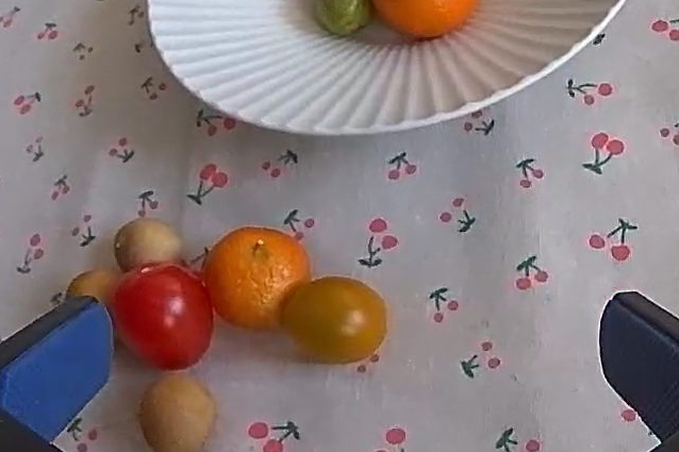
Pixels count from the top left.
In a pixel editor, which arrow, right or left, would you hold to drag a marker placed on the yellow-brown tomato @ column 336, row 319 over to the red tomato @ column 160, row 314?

left

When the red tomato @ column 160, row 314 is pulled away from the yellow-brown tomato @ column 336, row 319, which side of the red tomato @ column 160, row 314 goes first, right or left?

left

